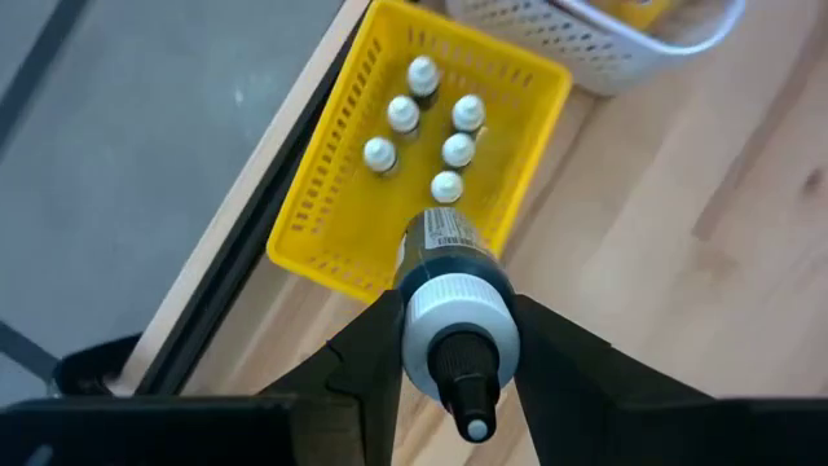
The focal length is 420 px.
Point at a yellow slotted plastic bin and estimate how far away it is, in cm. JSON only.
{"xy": [349, 209], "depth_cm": 27.5}
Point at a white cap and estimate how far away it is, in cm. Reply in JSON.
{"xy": [458, 146], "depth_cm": 23.2}
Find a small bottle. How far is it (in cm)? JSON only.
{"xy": [423, 75], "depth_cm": 23.4}
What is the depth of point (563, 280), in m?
0.269
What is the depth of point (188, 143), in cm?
114.5
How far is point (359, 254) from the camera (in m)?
0.272
